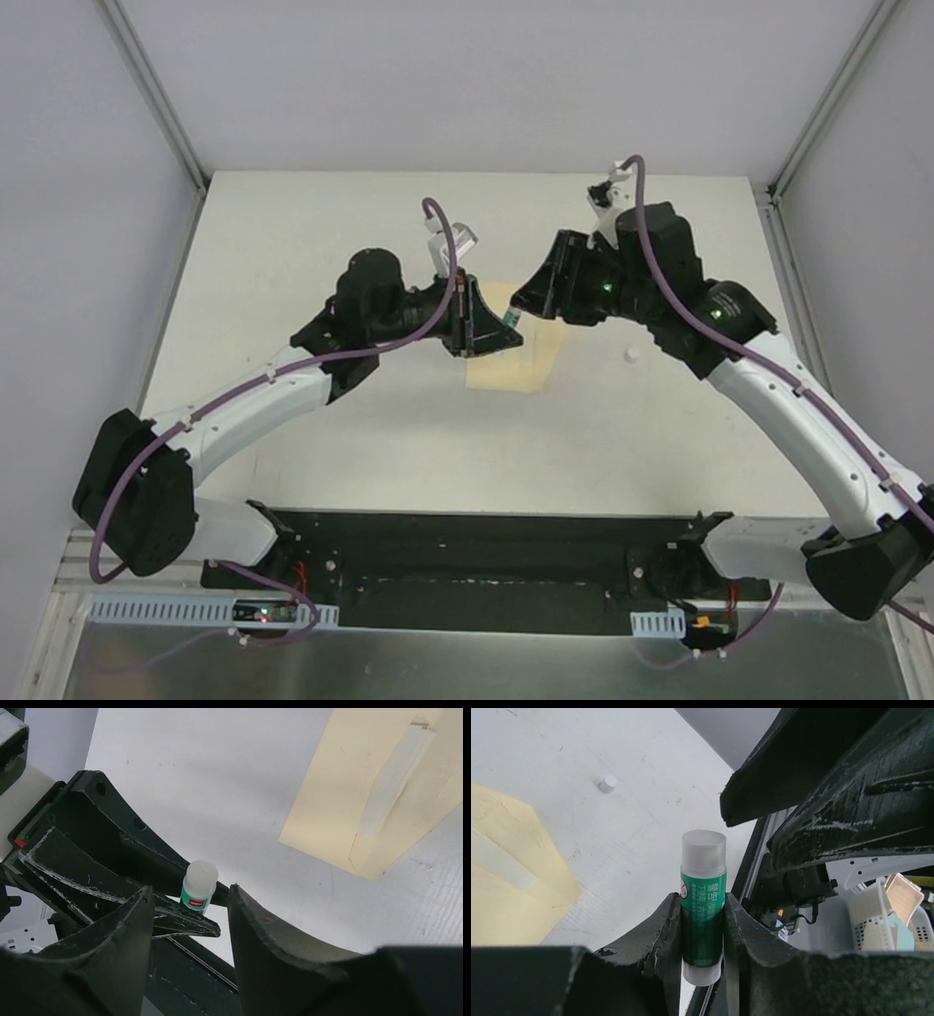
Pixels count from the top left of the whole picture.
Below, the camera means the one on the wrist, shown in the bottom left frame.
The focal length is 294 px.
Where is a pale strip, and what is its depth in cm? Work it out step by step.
Location: (394, 778)
Endpoints: (380, 771), (403, 786)
Apparent span = sqrt((403 - 380)^2 + (786 - 771)^2) = 27 px
Real span: about 3.0 cm
Depth = focal length * real span / apparent span = 294 * 3.0 / 27 = 32.7 cm
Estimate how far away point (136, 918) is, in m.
0.10
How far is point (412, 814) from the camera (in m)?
0.32
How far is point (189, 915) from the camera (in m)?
0.18
